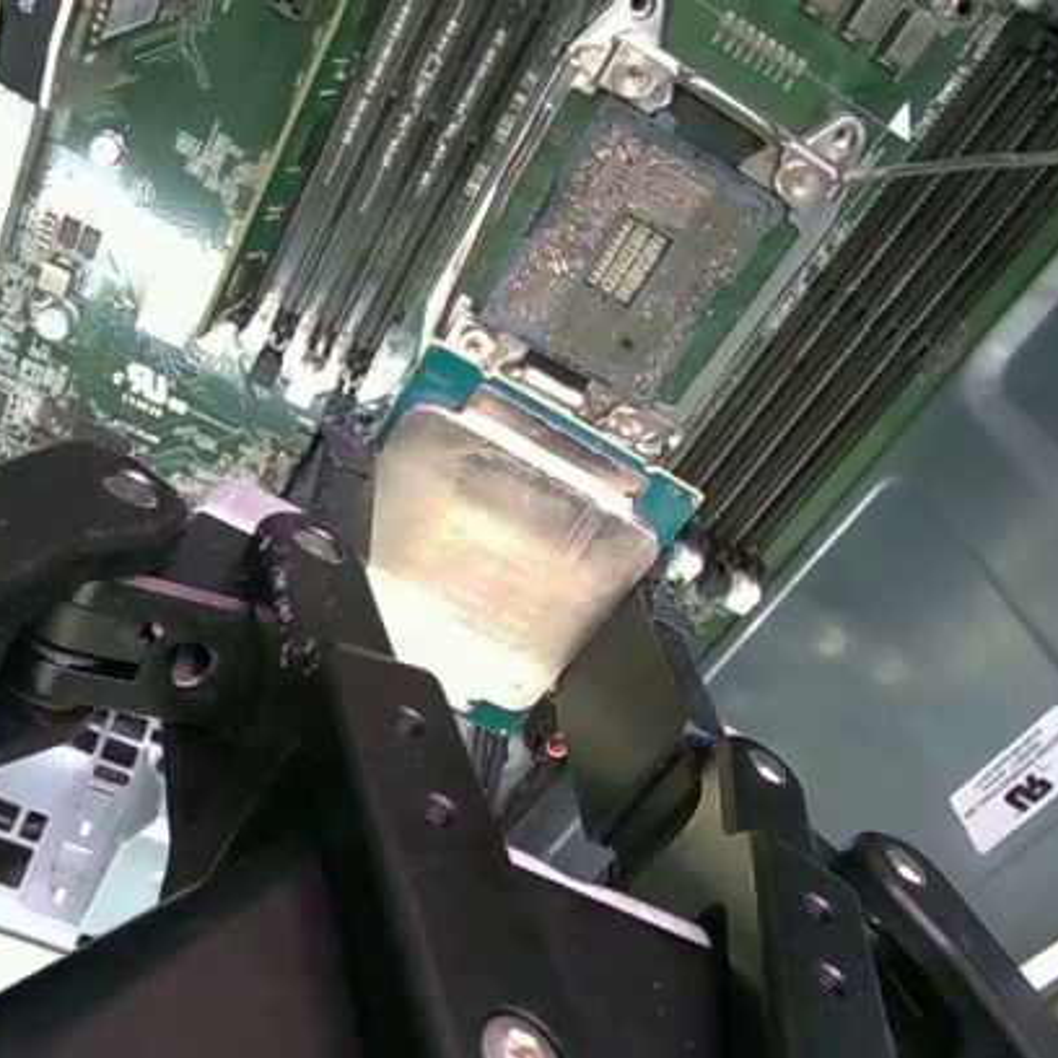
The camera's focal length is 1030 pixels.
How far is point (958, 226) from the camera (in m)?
0.242
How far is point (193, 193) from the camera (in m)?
0.244
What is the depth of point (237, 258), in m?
0.223
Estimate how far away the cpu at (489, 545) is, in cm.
15.1
